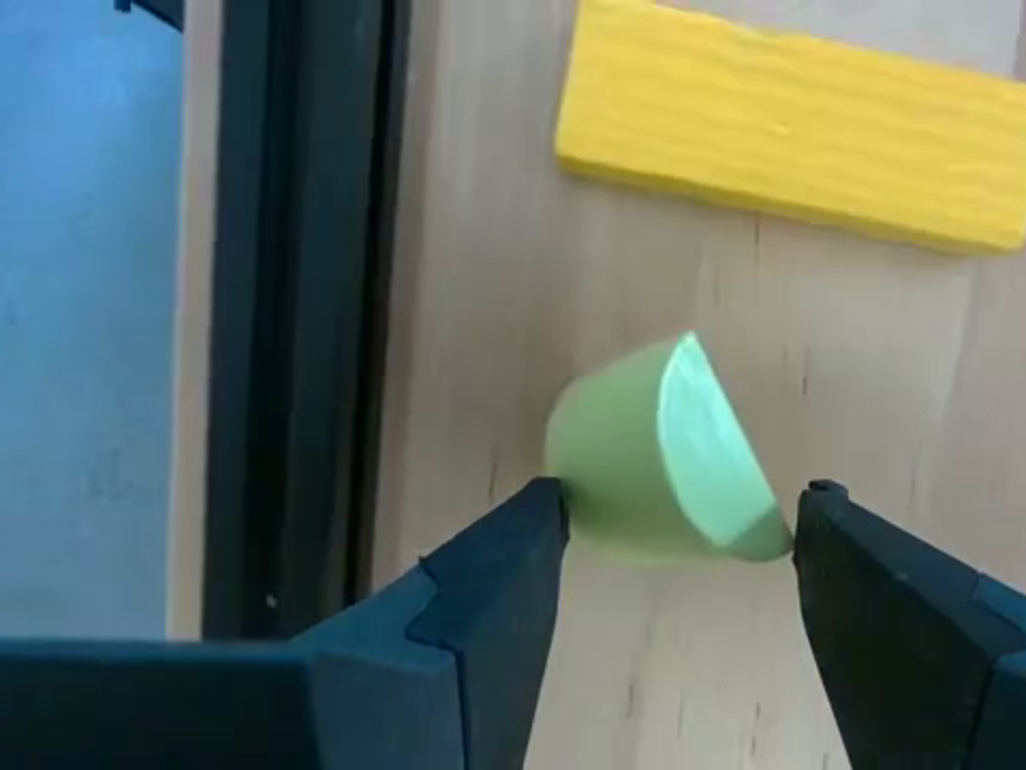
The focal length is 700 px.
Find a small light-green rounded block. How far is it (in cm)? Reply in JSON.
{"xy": [659, 454], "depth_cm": 9.4}
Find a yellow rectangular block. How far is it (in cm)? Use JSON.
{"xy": [806, 127], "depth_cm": 10.5}
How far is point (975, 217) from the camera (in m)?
0.106
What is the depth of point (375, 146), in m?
0.114
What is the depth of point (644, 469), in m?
0.097
